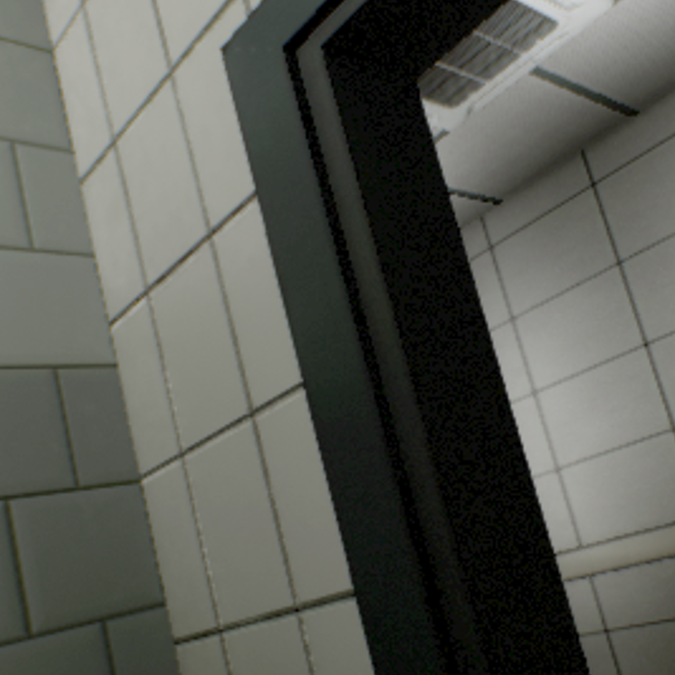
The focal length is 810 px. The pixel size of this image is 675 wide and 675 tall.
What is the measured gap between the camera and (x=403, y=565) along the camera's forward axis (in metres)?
1.10

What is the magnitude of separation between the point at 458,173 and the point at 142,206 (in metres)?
3.07

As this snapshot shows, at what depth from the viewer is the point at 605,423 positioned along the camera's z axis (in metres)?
4.41

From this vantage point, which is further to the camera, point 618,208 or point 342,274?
point 618,208

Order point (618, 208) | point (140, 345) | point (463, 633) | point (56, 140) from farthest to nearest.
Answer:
point (618, 208) > point (56, 140) > point (140, 345) > point (463, 633)

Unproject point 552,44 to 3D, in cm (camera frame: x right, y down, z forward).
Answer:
(93, -124, 344)

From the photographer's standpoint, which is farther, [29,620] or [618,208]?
[618,208]

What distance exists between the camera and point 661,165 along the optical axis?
4184 mm

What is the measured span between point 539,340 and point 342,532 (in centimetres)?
380

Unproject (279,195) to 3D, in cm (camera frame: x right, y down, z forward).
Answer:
(-8, -22, 132)

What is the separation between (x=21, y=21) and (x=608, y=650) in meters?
4.11

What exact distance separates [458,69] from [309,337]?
2.56 m

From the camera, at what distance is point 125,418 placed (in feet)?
5.75

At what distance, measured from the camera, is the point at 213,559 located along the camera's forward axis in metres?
1.51

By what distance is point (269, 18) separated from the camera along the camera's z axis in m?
1.34

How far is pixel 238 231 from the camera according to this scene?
4.74ft

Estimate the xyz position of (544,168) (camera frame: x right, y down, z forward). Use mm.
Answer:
(1231, -978, 4668)

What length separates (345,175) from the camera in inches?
48.5

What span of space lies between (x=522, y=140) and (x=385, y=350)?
11.3 feet

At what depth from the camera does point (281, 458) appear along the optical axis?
4.43 feet

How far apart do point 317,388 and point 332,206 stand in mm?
273

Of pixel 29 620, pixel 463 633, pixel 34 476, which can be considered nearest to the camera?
pixel 463 633

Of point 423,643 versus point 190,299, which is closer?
point 423,643
